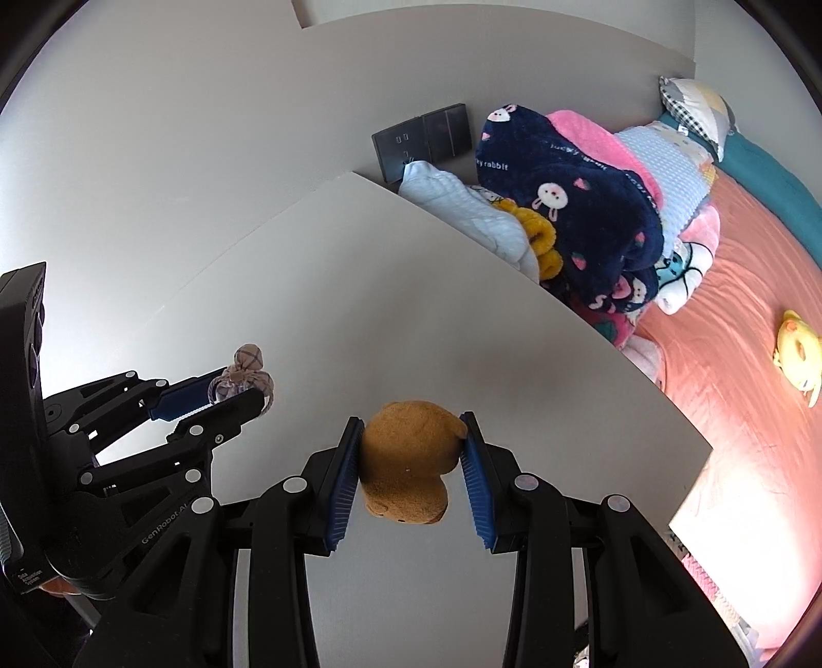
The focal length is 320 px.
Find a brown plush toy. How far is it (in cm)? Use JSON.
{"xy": [412, 441], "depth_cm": 9.8}
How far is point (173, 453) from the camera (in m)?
0.098
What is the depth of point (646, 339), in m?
0.449
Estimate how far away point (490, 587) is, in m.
0.135
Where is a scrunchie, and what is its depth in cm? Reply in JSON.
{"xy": [246, 374], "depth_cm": 15.6}
